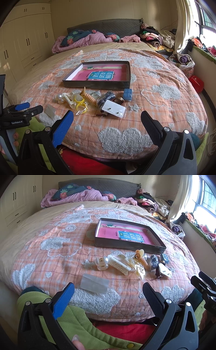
### Hey, which is nearer the camera, the spot at (121, 227) or the pearl clip near (102, 263)? Reply in plain English.
Pretty sure it's the pearl clip near (102, 263).

### Hey, which is nearer the camera, the orange spiral clip near (143, 259) or the dark shallow box near (129, 246)? Reply in plain English.
Pretty sure it's the orange spiral clip.

### Hey, which is nearer the camera, the spot at (152, 228) or the spot at (46, 251)? Reply in plain English.
Pretty sure it's the spot at (46, 251).

### Hey, which is nearer the camera, the spot at (144, 264) or the spot at (134, 287)? Reply in plain English.
Pretty sure it's the spot at (134, 287).

### I'd like to know the distance between the dark shallow box near (129, 246) and the pearl clip near (102, 263). Reply in plain English.
13.3 cm

### Is the spot at (111, 331) less than 54 cm away from where the picture was taken? Yes or no?
yes

### dist the spot at (152, 228) to the orange spiral clip near (143, 259)? Reply in plain English.
They're about 43.4 cm apart.

